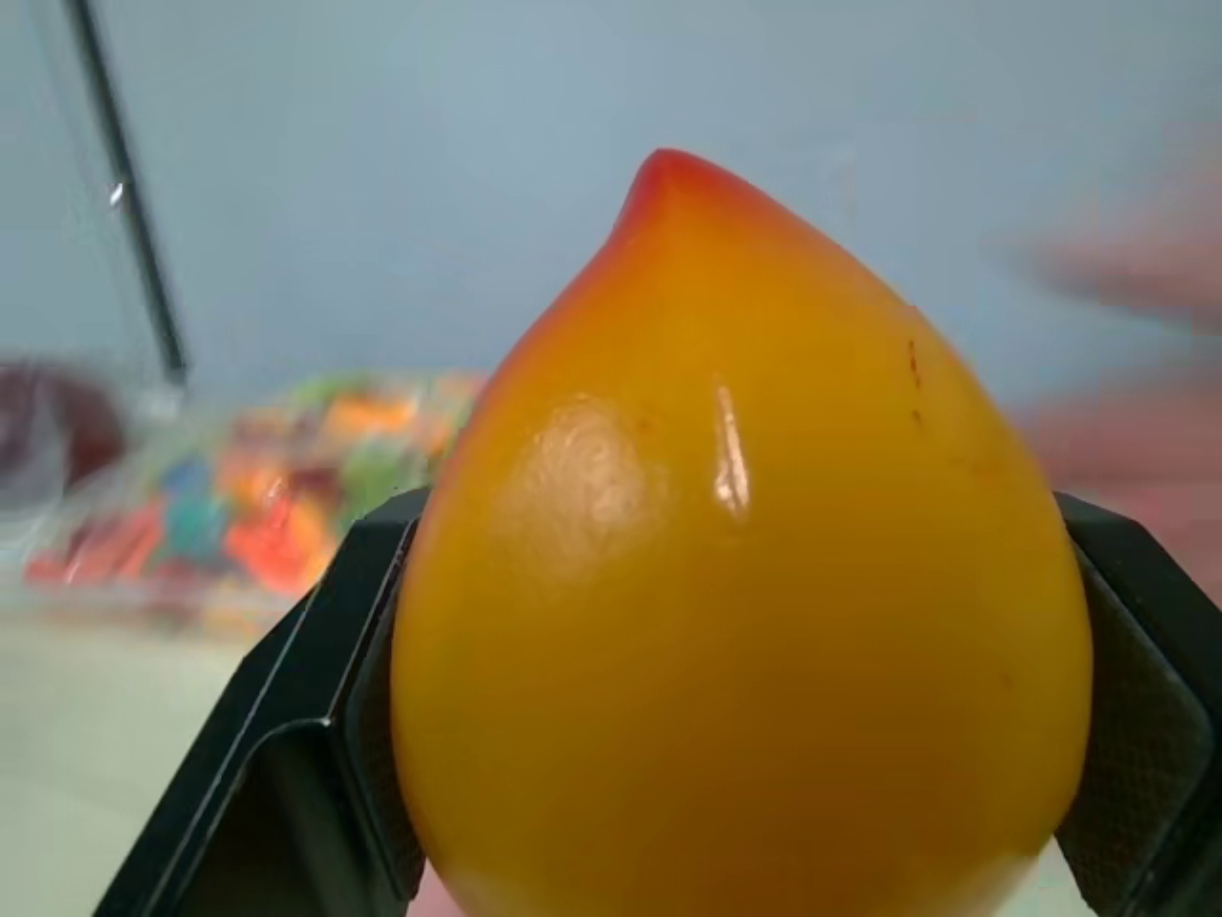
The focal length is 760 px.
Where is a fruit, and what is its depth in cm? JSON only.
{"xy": [745, 631], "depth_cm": 5.5}
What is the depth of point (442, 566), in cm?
6.2
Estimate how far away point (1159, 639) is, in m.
0.060
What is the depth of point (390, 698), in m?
0.064
